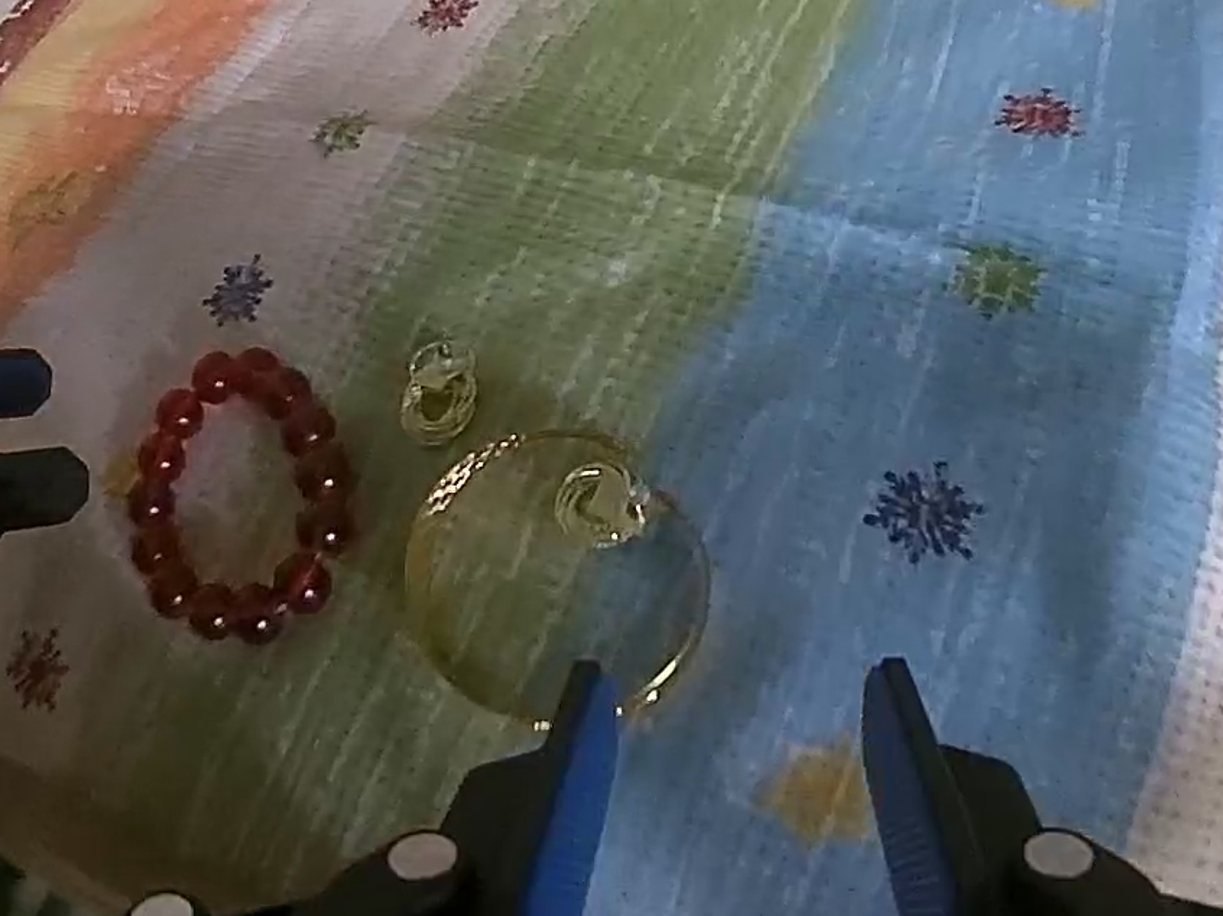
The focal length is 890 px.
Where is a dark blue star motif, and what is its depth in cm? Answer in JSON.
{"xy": [925, 515], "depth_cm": 17.8}
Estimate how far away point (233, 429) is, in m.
0.199
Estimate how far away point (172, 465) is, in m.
0.195
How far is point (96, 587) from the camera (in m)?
0.183
